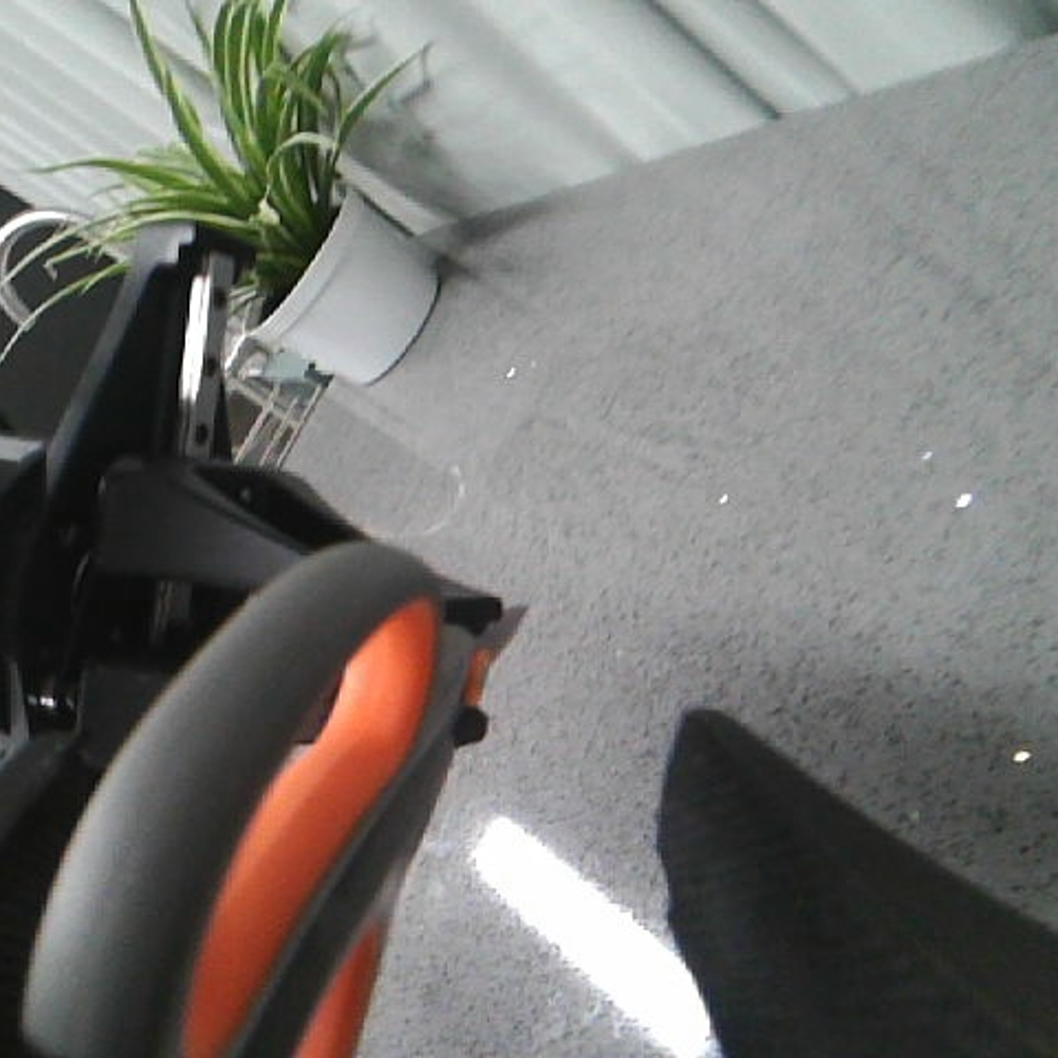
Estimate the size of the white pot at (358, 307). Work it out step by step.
Real span ~ 15.0 cm
Edge pixels: (314, 361), (404, 234)
Span in pixels = sqrt((404 - 314)**2 + (361 - 234)**2) = 156 px
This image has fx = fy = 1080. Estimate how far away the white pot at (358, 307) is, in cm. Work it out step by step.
Depth = focal length * real span / span in pixels = 1080 * 15.0 / 156 = 103.8 cm
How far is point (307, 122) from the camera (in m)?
0.904
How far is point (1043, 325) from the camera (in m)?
0.438
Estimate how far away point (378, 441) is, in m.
1.008
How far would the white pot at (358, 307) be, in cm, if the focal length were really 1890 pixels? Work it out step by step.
Depth = focal length * real span / span in pixels = 1890 * 15.0 / 156 = 181.7 cm
